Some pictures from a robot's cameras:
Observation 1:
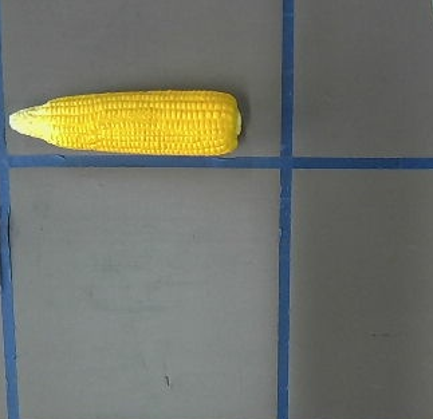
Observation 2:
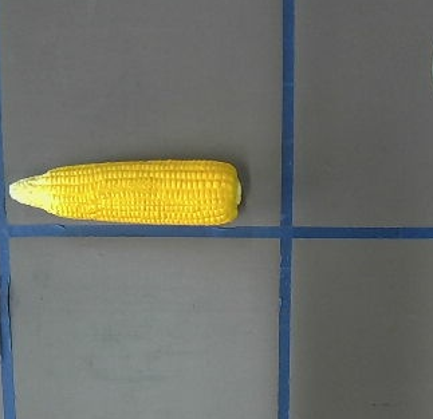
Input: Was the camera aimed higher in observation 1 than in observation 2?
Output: No
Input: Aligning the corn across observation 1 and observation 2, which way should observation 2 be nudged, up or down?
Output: Up
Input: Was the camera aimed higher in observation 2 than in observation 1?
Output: Yes
